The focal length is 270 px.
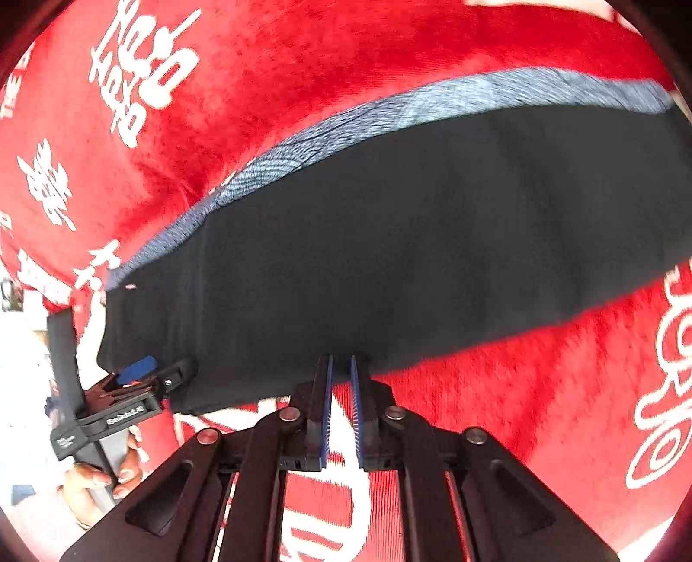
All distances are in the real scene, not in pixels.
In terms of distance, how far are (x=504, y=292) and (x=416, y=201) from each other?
0.070m

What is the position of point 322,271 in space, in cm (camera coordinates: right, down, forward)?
(-1.0, -1.3, 16.2)

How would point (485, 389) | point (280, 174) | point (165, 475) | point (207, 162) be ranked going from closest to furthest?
point (165, 475) → point (485, 389) → point (280, 174) → point (207, 162)

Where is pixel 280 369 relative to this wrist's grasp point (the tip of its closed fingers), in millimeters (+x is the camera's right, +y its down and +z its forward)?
(-39, 12, 32)

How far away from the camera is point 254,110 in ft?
0.618

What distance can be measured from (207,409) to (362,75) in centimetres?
30.4

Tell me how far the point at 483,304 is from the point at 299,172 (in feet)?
0.494

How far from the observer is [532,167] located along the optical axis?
113 millimetres

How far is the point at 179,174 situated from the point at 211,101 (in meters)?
0.120

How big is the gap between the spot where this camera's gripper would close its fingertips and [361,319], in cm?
3.0

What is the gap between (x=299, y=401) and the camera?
91 millimetres

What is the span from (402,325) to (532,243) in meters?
0.084

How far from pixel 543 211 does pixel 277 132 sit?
0.224 metres

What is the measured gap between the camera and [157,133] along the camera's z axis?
0.180 meters

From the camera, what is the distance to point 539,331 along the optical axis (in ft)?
0.343

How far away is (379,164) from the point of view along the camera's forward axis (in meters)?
0.154

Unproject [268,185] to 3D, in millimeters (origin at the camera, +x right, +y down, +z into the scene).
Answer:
(-55, -83, 190)

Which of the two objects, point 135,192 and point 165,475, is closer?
point 165,475

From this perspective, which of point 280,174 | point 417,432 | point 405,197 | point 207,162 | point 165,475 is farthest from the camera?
point 207,162

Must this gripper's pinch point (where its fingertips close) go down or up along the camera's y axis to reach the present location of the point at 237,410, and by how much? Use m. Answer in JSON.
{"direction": "down", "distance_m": 0.054}

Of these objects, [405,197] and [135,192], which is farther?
[135,192]

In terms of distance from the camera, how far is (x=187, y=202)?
29.2 cm

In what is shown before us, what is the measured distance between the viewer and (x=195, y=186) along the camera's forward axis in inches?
10.96

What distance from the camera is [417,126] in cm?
14.4

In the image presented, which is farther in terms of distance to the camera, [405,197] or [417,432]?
[405,197]

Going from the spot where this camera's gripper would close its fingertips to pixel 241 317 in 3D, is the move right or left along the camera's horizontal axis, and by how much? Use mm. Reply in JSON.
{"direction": "left", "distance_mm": 73}

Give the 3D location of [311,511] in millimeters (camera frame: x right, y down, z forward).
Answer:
(-19, 144, 130)
